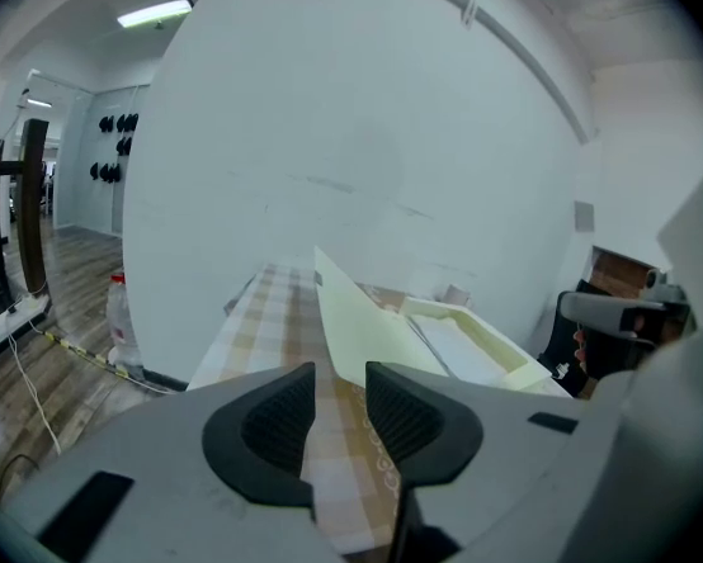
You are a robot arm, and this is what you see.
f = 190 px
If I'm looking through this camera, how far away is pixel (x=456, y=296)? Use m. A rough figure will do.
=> Somewhere near 0.63 m.
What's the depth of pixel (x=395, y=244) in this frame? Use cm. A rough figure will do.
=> Its depth is about 64 cm.
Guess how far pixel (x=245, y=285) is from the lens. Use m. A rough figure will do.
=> Pixel (x=245, y=285) sits about 0.57 m away.
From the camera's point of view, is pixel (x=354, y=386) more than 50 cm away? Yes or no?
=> no
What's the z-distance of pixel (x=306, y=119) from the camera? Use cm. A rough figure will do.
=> Pixel (x=306, y=119) sits about 43 cm away.
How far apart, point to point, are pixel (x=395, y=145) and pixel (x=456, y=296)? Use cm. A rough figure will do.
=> That's roughly 54 cm.
